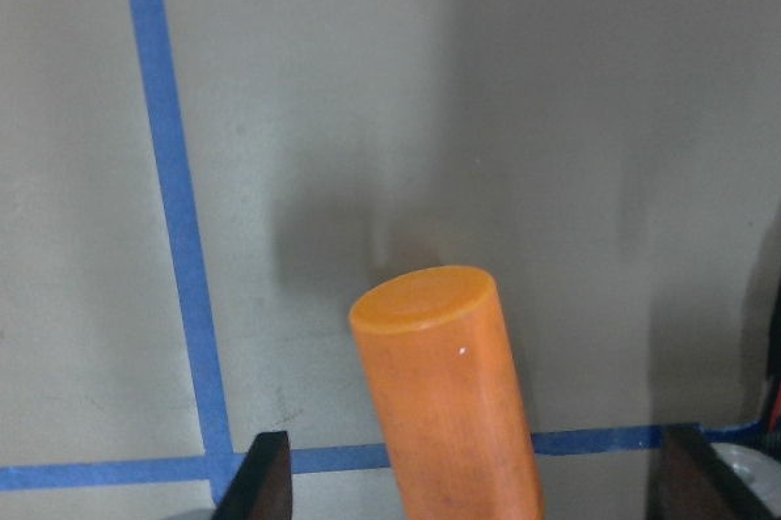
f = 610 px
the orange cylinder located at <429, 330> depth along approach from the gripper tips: 11 mm.
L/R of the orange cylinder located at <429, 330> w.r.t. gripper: Left.
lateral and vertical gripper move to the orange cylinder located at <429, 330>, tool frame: Left by 11 mm and up by 27 mm.
